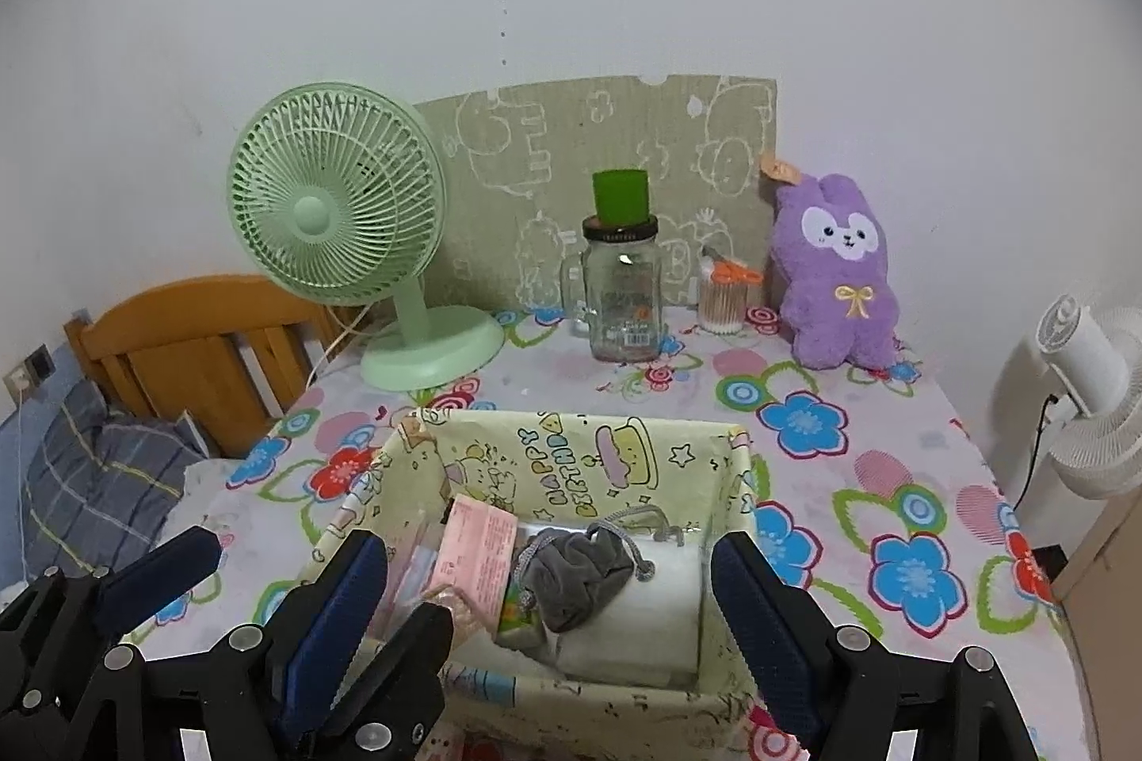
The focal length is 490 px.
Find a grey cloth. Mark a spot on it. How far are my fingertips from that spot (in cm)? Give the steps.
Where the fingertips would meet: at (551, 543), depth ≈ 12.9 cm
Grey cloth: at (575, 571), depth ≈ 21.3 cm
Forward = object depth - fingertip depth = 21.3 - 12.9 = 8.4 cm
Right of the fingertips ≈ 1.2 cm
Down from the fingertips ≈ 3.8 cm
Distance = √(forward² + right² + down²) = √(8.4² + 1.2² + 3.8²) = 9.3 cm
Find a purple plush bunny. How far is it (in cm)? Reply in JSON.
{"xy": [839, 307], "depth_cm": 40.4}
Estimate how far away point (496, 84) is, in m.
0.461
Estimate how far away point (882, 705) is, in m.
0.051
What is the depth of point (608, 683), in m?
0.210
